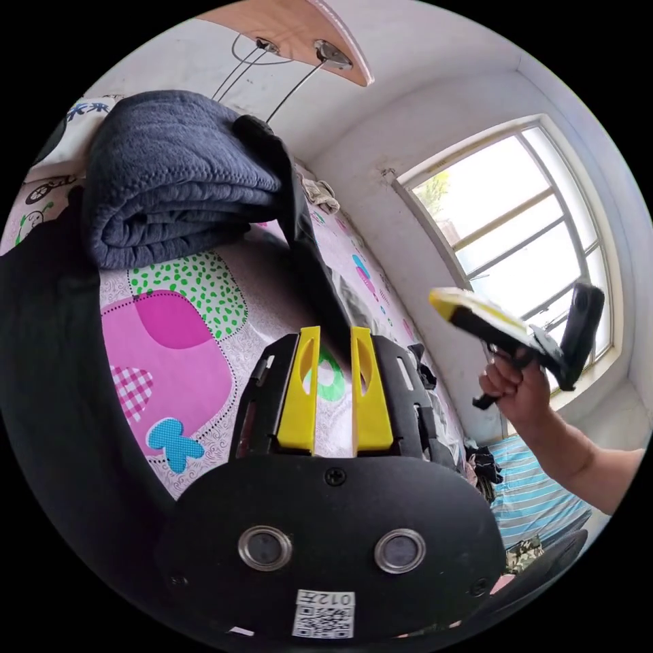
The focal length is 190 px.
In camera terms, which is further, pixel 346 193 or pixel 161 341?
pixel 346 193

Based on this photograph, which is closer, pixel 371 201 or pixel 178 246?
pixel 178 246

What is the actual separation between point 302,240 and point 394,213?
1286 millimetres

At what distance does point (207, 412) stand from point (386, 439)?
0.158m

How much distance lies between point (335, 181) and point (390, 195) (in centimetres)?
44.1

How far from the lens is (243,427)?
0.212ft

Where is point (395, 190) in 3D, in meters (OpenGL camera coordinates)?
(0.468, 1.003, -1.096)

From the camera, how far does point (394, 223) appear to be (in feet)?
3.960

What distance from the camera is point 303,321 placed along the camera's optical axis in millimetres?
307

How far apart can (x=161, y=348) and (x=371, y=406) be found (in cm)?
17.9

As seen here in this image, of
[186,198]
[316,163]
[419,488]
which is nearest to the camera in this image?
[419,488]

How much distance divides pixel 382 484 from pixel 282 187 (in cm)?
27.9

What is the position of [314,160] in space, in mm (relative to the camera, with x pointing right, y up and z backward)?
(-121, 1381, -1168)

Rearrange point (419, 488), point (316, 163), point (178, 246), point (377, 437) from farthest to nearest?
point (316, 163) > point (178, 246) > point (377, 437) > point (419, 488)

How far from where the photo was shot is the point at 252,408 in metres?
0.072

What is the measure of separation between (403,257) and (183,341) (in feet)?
4.733

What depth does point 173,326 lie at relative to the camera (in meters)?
0.149

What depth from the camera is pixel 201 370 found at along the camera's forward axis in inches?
6.12

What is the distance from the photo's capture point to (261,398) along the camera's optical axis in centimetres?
7.5

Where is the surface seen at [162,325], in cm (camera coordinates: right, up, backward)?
(-15.8, 0.6, -14.0)

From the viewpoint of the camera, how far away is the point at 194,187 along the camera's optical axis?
111mm

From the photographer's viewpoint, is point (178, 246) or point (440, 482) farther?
point (178, 246)

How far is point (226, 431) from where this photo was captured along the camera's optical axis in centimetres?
14.8
